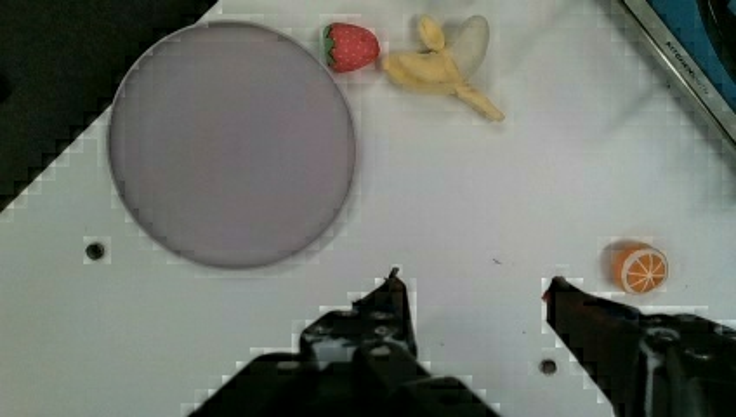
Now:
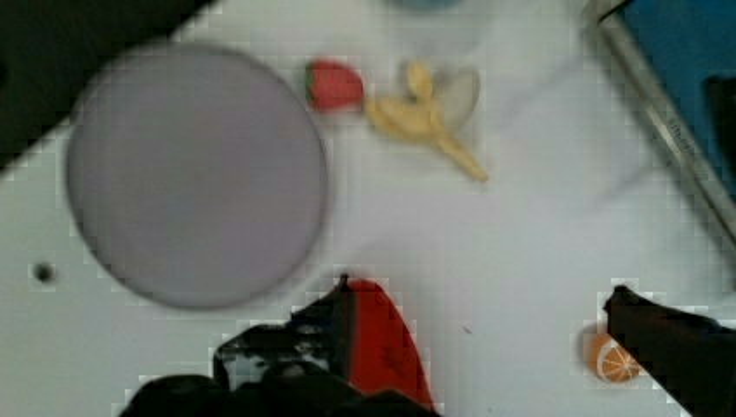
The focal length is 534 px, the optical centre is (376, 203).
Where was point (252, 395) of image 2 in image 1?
on the gripper
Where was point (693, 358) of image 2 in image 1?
on the gripper
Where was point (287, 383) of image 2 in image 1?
on the gripper
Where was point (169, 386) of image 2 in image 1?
on the gripper
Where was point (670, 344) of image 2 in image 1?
on the gripper
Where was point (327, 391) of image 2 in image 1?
on the gripper
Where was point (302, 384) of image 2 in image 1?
on the gripper
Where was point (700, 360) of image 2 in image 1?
on the gripper
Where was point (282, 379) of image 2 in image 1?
on the gripper
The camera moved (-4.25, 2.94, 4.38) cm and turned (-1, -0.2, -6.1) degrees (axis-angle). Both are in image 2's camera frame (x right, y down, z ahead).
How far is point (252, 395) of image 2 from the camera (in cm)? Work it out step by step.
Match in image 1: it moves with the camera, so can't triangulate
Depth ≈ 10.4 cm
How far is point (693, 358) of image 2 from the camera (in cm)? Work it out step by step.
Match in image 1: it moves with the camera, so can't triangulate
Depth ≈ 12.8 cm
